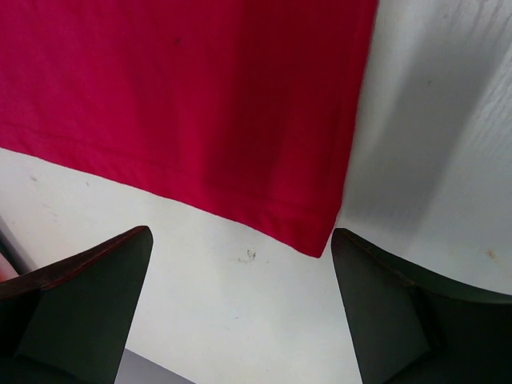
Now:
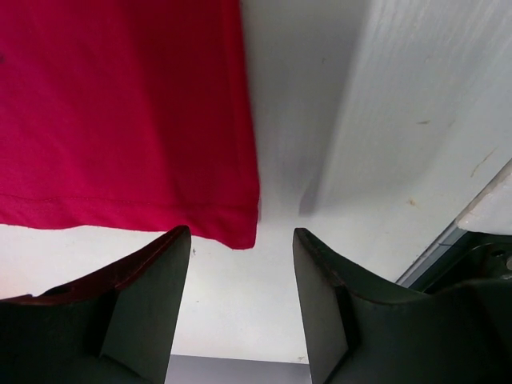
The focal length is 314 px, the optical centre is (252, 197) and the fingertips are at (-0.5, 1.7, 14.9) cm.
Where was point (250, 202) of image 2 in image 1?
[330, 209]
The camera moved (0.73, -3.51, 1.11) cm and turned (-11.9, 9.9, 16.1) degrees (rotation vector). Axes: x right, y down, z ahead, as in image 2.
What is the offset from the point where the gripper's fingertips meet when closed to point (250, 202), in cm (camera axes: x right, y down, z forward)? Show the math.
In image 1: (330, 209)
Lens distortion: small
With the camera's turn undone = (330, 209) rotated by (11.9, -9.9, -16.1) degrees = (267, 130)
Shift in y = 130 − 202 = -72 px
Pixels from centre = 130 − 197 = -67 px
Depth = (focal length × move down − pixels from centre × move ahead) ÷ shift = (314 × (-3.51) − (-67) × 1.11) ÷ (-72) = (-1102.14 − (-74.37)) ÷ (-72) = -1027.77 ÷ (-72) = 14.3 cm
Right of the camera = (x − centre x) × depth ÷ focal length = (250 − 252) × 14.3 ÷ 314 = -0.1 cm
Down from the camera = (y − centre y) × depth ÷ focal length = (202 − 197) × 14.3 ÷ 314 = 0.2 cm
Offset = (right, down, depth) − fingertips = (-0.1, 0.2, 14.3) − (-0.5, 1.7, 14.9) = (0.4, -1.5, -0.6) cm
Would the fingertips close on that exact spot? maybe
